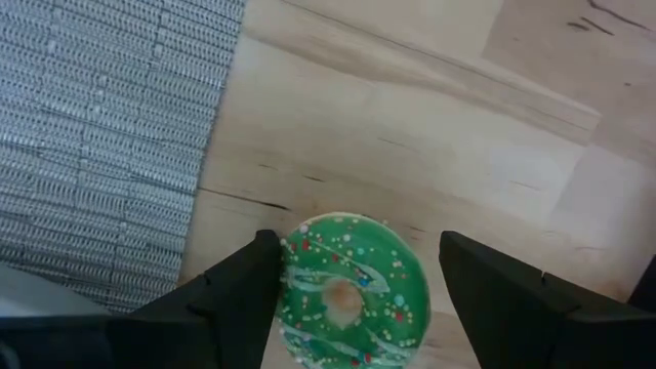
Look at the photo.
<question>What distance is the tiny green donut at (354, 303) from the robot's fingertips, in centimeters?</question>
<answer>roughly 1.9 centimeters</answer>
